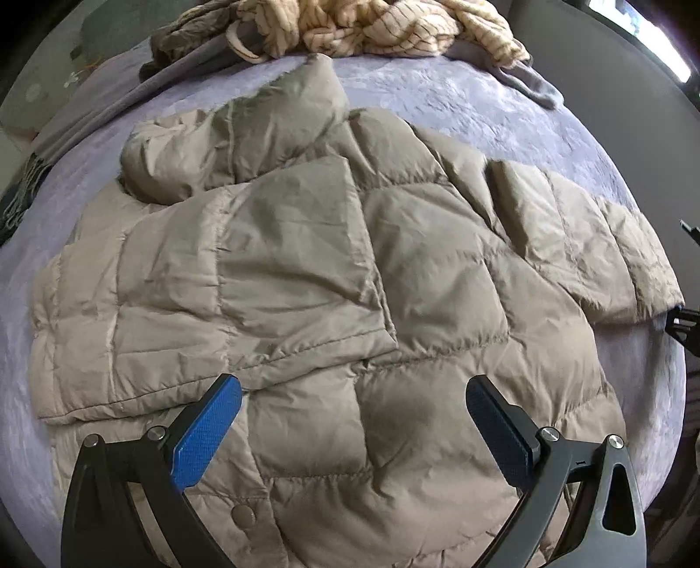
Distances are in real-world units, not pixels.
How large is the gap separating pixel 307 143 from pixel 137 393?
21.7 cm

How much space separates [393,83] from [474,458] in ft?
1.346

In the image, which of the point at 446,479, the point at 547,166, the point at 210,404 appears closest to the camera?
the point at 210,404

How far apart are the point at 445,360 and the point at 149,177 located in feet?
0.858

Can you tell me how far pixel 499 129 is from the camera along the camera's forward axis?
0.840ft

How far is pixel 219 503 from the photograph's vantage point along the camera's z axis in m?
0.111

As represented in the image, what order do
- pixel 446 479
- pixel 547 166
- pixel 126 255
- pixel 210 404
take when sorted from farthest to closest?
pixel 547 166 > pixel 126 255 > pixel 446 479 > pixel 210 404

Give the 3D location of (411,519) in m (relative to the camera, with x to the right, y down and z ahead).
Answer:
(0.032, 0.120, 0.109)

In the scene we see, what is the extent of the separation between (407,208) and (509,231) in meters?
0.083

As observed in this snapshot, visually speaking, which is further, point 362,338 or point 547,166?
point 547,166

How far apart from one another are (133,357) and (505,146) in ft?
1.329

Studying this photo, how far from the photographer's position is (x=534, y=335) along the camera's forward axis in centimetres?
14.9

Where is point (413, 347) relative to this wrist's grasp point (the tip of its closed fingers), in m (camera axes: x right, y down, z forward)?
(0.034, -0.008, 0.019)

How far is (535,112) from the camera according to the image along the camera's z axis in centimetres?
28.2

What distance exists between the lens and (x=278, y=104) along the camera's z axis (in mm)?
169

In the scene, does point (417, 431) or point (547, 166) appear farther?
point (547, 166)

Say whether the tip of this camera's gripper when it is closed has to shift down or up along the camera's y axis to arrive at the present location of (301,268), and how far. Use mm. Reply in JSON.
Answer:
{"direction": "up", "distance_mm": 53}

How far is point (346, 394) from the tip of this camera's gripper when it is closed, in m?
0.019

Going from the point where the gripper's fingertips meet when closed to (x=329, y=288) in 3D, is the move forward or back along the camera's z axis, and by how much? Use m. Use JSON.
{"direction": "forward", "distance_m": 0.026}

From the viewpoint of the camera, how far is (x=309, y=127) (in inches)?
7.10

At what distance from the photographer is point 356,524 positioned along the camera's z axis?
0.107 metres

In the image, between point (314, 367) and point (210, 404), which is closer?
point (210, 404)

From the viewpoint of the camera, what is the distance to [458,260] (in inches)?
6.60

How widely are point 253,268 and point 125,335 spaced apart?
0.102 m

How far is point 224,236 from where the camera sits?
154mm

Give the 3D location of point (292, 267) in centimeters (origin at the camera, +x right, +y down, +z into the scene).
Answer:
(-3.5, -1.9, 15.4)

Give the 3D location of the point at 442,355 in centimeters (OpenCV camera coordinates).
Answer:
(5.1, 3.2, 14.6)
